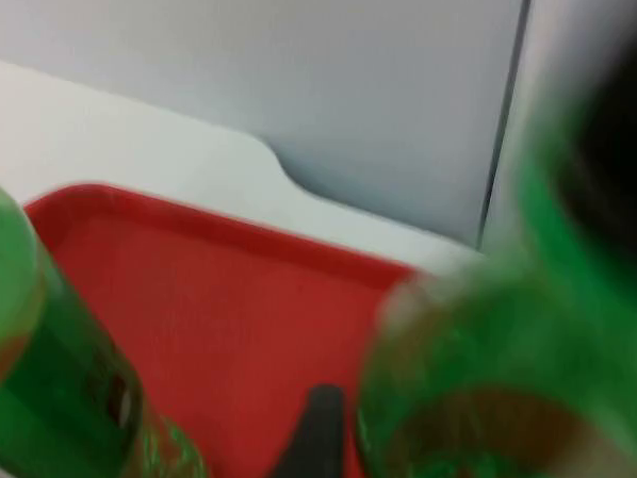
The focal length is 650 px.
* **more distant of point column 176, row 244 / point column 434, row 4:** Point column 176, row 244
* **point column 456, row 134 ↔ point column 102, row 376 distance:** 202 mm
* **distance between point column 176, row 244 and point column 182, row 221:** 12 mm
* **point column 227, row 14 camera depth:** 305 mm
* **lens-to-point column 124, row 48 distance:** 364 mm
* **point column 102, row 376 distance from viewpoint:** 150 mm
